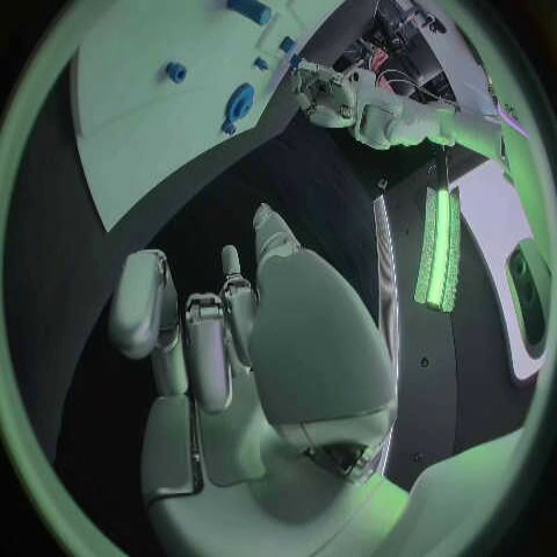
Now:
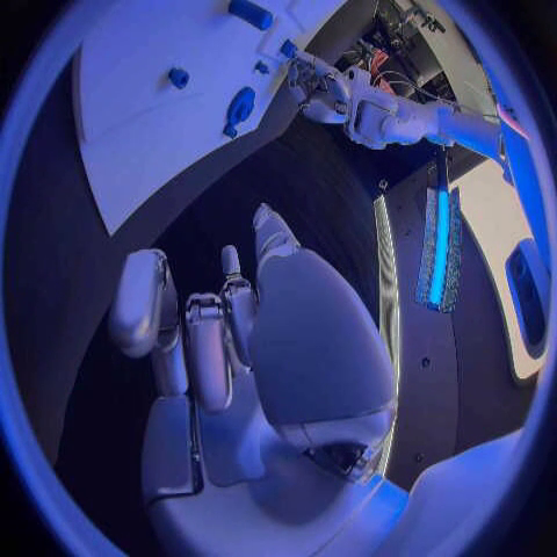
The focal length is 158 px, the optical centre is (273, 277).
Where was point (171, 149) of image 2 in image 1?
[168, 145]
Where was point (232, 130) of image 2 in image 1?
[231, 127]
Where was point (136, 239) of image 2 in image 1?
[133, 238]
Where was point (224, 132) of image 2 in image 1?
[222, 129]
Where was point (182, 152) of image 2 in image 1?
[180, 149]
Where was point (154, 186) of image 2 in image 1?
[151, 183]
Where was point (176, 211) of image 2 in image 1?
[174, 210]
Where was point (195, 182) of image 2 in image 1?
[193, 180]
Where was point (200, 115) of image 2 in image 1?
[198, 111]
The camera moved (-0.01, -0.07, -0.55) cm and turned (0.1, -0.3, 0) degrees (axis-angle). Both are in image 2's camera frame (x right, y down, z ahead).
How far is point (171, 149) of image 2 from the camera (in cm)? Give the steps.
Match in image 1: (168, 145)
Lens distortion: too large to triangulate
Depth by eye ≈ 14.9 cm
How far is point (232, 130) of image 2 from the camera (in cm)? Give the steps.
Match in image 1: (231, 127)
Lens distortion: too large to triangulate
Depth by eye ≈ 23.2 cm
